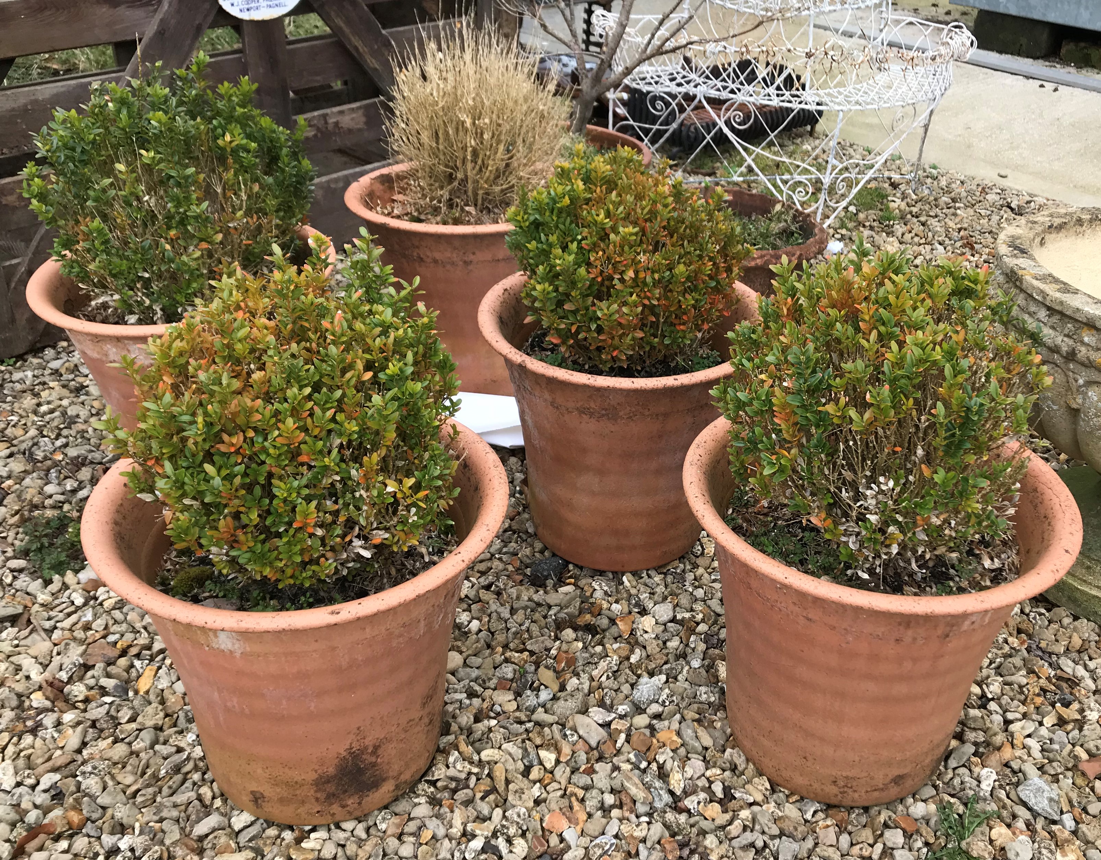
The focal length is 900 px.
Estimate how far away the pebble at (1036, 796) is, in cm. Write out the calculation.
Edges: (1019, 785), (1061, 814)
True size ≈ 12.8 cm
Size in pixels = √((1061 - 1019)² + (814 - 785)²) = 51 px
Distance = focal length · true size / size in pixels = 900 · 12.8 / 51 = 225.9 cm
